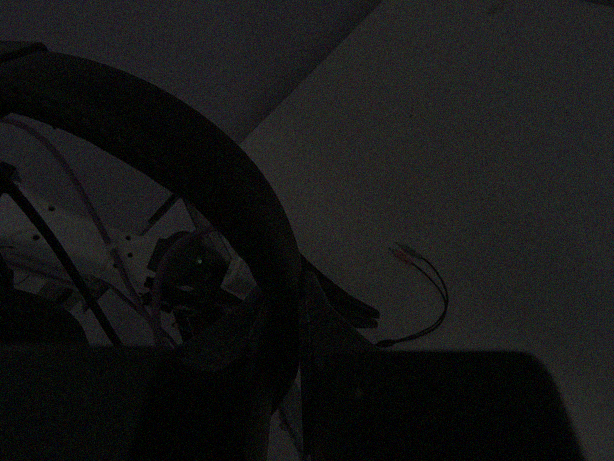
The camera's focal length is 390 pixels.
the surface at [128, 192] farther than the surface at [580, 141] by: 0.387 metres
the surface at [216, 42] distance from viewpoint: 0.774 metres
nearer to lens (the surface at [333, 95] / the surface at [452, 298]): the surface at [452, 298]
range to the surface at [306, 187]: 0.720 metres
